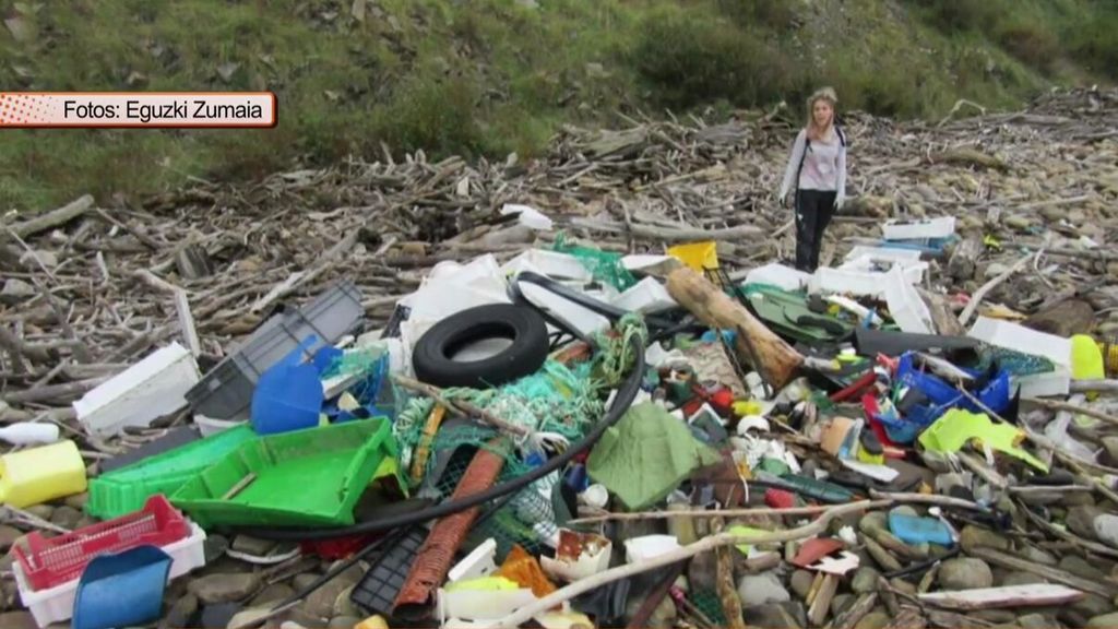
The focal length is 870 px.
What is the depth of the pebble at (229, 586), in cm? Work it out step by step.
Opposite edges: (188, 589), (260, 583)
True span ≈ 29.0 cm
Span in the image = √((260 − 188)² + (589 − 583)²) = 72 px
Depth = focal length × true span ÷ span in the image = 870 × 29.0 ÷ 72 = 350.4 cm
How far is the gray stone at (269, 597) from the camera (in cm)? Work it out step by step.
Opposite edges: (248, 605), (294, 590)
True span ≈ 19.4 cm
Span in the image = √((294 − 248)² + (605 − 590)²) = 48 px
Depth = focal length × true span ÷ span in the image = 870 × 19.4 ÷ 48 = 351.6 cm
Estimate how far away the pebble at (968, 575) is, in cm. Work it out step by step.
Opposite edges: (937, 576), (992, 572)
True span ≈ 22.7 cm
Span in the image = √((992 − 937)² + (576 − 572)²) = 55 px
Depth = focal length × true span ÷ span in the image = 870 × 22.7 ÷ 55 = 359.1 cm
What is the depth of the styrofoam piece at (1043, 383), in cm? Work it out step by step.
Opposite edges: (1020, 392), (1071, 378)
True span ≈ 29.3 cm
Span in the image = √((1071 − 1020)² + (392 − 378)²) = 53 px
Depth = focal length × true span ÷ span in the image = 870 × 29.3 ÷ 53 = 481.0 cm
